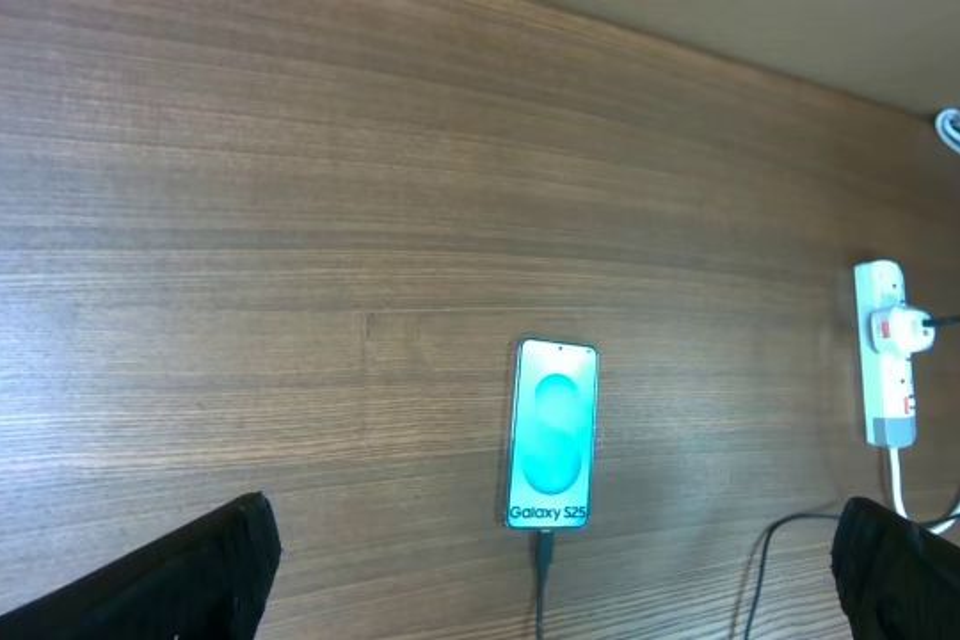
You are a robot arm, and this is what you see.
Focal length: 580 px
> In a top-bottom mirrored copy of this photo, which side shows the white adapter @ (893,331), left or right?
right
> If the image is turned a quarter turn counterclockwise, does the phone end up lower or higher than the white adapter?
lower
